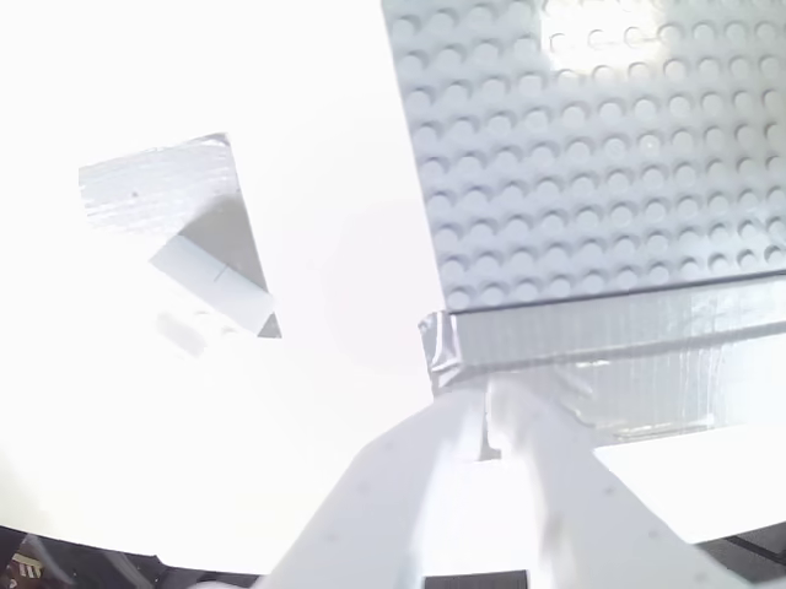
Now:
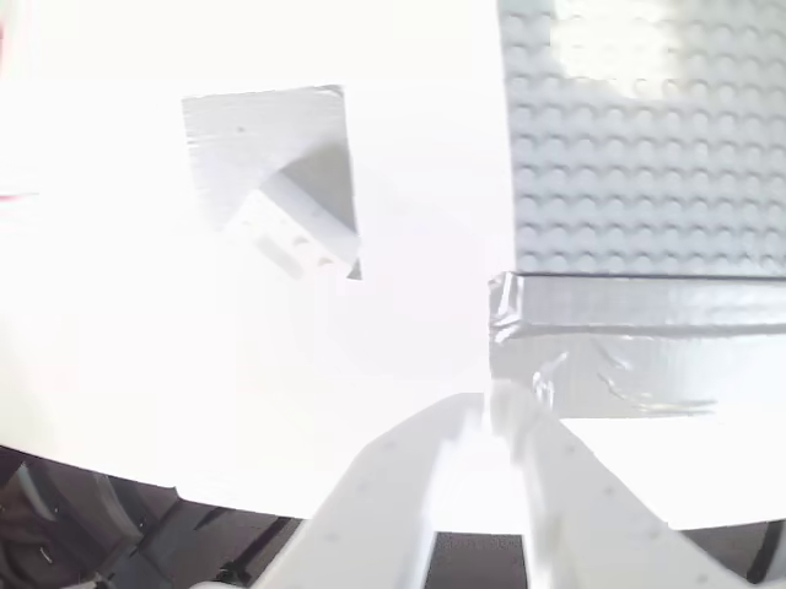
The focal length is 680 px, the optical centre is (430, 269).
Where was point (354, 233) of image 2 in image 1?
[264, 291]
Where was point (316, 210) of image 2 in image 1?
[221, 272]
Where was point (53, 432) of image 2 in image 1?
[35, 507]
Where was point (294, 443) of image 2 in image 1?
[256, 505]
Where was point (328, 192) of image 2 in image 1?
[232, 249]
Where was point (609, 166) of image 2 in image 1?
[536, 178]
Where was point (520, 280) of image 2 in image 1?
[452, 319]
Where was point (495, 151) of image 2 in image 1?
[402, 180]
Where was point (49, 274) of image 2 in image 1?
out of view
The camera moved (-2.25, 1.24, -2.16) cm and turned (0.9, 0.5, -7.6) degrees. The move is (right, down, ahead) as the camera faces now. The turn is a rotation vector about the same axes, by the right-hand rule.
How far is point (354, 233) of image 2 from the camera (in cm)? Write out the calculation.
Same point in image 1: (264, 291)
Lens distortion: small
With the camera's turn undone = (264, 291) rotated by (-0.9, -0.5, 7.6) degrees = (255, 279)
Disparity in x = 255 - 354 = -99 px
Pixels from centre = 255 - 430 = -175 px
Depth = (focal length * move right - pixels from centre * move ahead) / disparity = (680 * (-2.25) - (-175) * (-2.16)) / (-99) = (-1530 - 378) / (-99) = -1908 / (-99) = 19.3 cm
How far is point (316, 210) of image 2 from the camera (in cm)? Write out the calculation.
Same point in image 1: (221, 272)
Lens distortion: too large to triangulate
Depth by eye ≈ 18.5 cm
